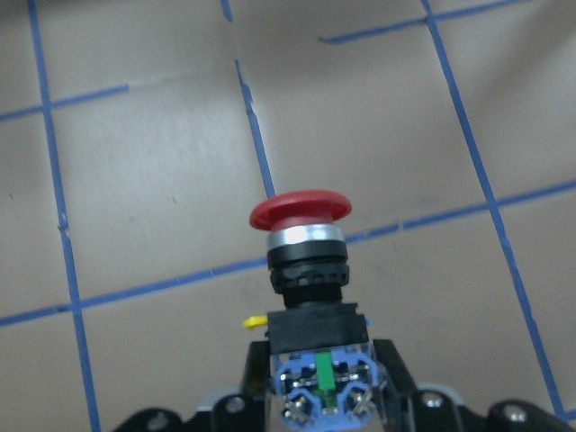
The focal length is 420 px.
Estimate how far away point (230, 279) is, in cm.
46.4
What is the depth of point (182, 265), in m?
0.468
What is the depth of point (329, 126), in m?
0.492
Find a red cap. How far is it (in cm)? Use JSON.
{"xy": [304, 207], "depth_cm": 15.8}
